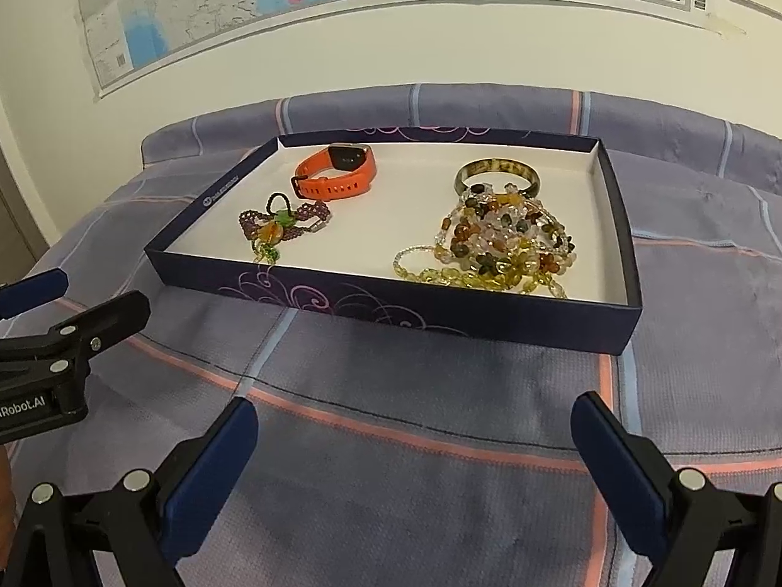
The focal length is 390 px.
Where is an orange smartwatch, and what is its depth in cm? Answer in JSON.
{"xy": [355, 159], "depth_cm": 30.5}
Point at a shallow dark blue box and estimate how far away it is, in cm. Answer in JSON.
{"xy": [575, 324], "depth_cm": 15.1}
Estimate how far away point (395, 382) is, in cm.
16.5
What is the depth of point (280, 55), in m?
0.38
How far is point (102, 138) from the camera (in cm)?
55.8
